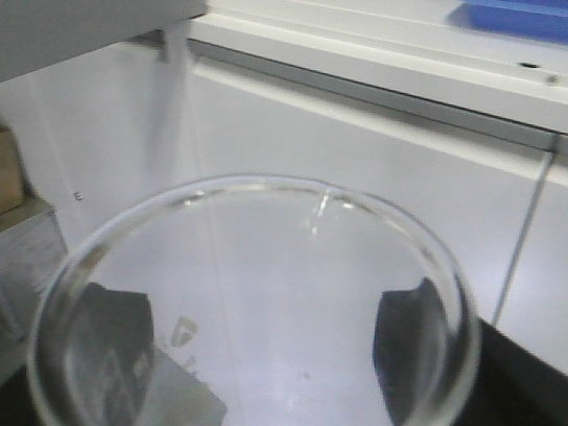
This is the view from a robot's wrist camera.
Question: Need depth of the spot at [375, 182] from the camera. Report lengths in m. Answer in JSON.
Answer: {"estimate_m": 0.547}

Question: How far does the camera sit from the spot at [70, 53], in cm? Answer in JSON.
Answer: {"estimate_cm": 50.1}

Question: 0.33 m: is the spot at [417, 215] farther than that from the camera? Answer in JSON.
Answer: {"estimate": true}

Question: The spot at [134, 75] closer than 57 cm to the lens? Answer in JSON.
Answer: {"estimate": false}

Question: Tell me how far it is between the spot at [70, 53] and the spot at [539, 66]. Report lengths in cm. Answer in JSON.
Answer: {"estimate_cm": 43.3}

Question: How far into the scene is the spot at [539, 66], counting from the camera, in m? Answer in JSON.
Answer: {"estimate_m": 0.442}

